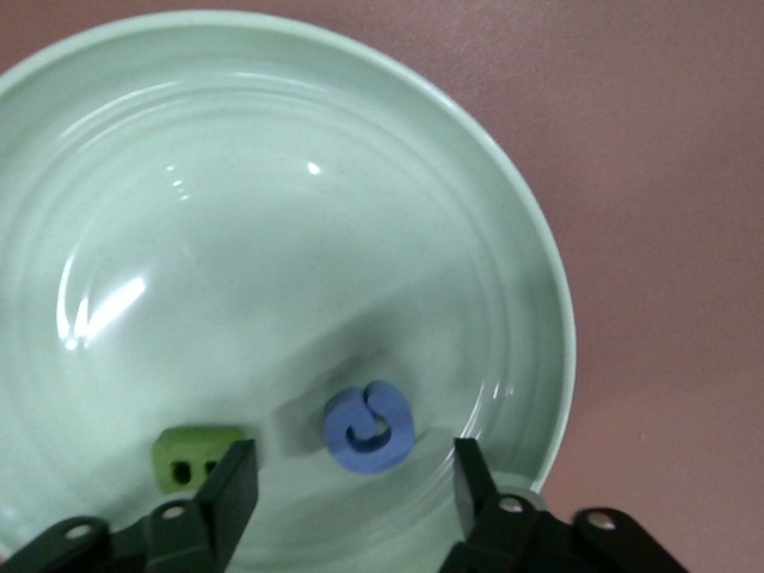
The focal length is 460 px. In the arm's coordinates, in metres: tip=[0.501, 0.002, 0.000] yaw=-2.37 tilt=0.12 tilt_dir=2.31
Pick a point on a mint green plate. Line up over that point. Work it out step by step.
Mint green plate: pixel (256, 221)
Where the gripper would land: (354, 456)
Error right in the picture ~ -0.029 m
Error up in the picture ~ 0.083 m
Picture right, in the arm's axes = (cos(yaw), sin(yaw)) = (cos(-2.37), sin(-2.37)) = (-0.717, -0.697)
Picture up, in the arm's axes = (-sin(yaw), cos(yaw)) = (0.697, -0.717)
Move = error right * picture right + error up * picture up = -0.029 * (-0.717, -0.697) + 0.083 * (0.697, -0.717) = (0.079, -0.039) m
Goal = tip + move = (0.501, 0.002) + (0.079, -0.039) = (0.580, -0.037) m
Distance to move = sqrt(0.079**2 + (-0.039)**2) = 0.088 m
Lined up to begin with (within 0.02 m)? 0.088 >= 0.02, so no
